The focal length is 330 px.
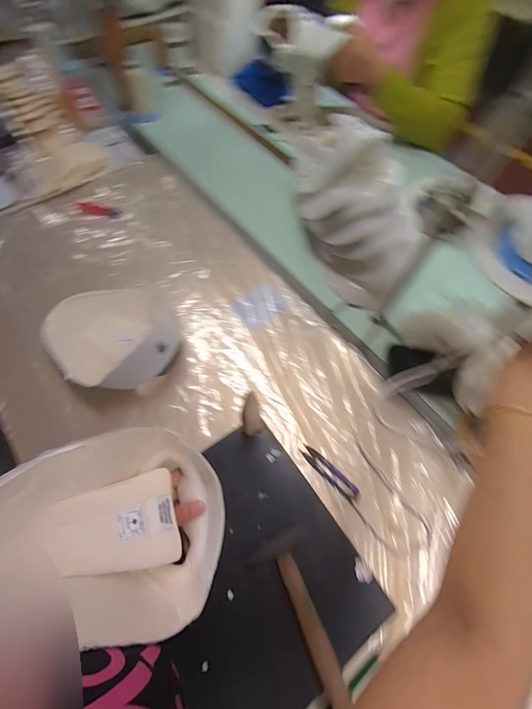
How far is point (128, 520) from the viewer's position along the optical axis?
32.8 centimetres

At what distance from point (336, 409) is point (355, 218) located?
12.39 inches

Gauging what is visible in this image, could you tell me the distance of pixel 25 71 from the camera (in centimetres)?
86.2

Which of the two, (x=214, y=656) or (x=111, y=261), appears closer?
(x=214, y=656)

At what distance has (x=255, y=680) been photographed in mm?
352

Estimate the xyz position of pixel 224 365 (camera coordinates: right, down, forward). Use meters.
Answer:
(-0.071, 0.019, 0.563)

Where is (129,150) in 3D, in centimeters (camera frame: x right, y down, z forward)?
(-33.7, -50.3, 80.9)

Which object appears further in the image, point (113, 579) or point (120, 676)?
point (113, 579)

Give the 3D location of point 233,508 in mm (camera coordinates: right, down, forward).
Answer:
(-45, 214, 457)

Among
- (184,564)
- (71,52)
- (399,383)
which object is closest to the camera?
(184,564)

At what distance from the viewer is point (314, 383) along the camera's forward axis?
21.69 inches

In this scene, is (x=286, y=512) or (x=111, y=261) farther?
(x=111, y=261)

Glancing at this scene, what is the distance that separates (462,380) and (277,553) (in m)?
0.361

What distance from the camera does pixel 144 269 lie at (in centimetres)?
64.7

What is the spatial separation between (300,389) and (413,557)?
0.907ft

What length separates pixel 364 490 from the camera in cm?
46.9

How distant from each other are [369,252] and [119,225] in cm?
50.6

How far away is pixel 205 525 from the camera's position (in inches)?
14.97

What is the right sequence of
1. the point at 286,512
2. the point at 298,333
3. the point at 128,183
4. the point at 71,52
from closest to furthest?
the point at 286,512 → the point at 298,333 → the point at 128,183 → the point at 71,52

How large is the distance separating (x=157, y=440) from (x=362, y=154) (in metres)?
0.519

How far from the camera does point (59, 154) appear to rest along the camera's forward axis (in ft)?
2.576

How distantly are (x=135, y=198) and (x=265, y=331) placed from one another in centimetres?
44.2

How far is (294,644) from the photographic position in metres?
0.362
